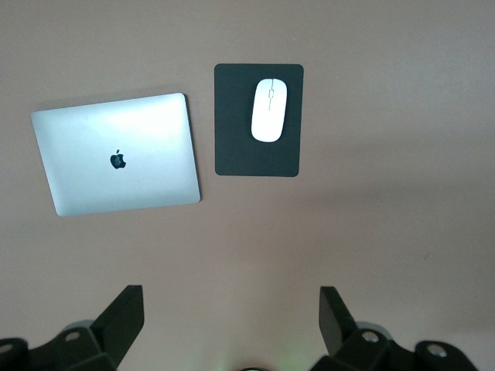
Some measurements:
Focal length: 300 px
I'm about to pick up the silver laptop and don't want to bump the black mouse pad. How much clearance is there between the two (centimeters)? 4
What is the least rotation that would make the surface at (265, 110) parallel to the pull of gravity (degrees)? 86
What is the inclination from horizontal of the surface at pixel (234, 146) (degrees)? 0
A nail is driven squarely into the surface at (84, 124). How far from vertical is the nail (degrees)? 2
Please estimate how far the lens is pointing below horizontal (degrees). 78
